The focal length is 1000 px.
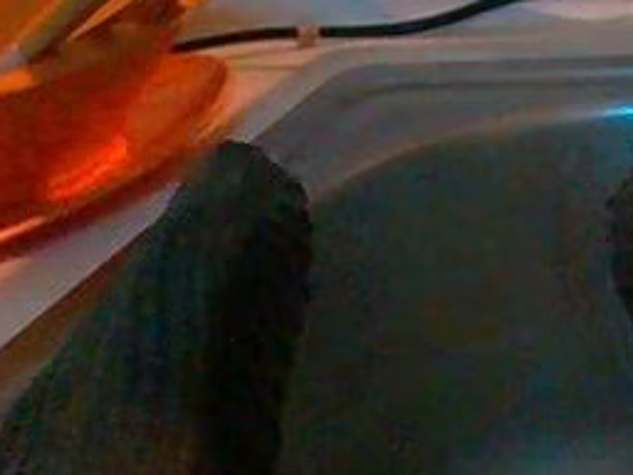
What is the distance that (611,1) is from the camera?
405 mm

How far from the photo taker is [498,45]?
1.317 feet

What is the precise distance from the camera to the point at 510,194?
352mm

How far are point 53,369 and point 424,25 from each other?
1.271ft

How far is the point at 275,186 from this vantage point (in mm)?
96

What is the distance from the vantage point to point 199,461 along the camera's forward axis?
65 mm

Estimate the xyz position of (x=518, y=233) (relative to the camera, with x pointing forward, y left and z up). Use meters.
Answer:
(0.357, -0.072, 0.002)

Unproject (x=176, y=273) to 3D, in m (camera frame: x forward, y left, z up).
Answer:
(0.076, 0.010, -0.002)

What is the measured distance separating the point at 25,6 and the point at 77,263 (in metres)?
0.168

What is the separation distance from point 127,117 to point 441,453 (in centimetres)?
16.6

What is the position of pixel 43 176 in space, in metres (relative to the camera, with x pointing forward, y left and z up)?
(0.331, 0.088, 0.021)

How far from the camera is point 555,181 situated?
0.350 meters

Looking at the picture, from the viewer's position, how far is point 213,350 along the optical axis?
0.234ft

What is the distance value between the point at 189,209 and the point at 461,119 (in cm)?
27.4

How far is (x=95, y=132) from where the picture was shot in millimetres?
327

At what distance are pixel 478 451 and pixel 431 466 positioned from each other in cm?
2.2

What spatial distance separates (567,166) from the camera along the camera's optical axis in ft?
1.141
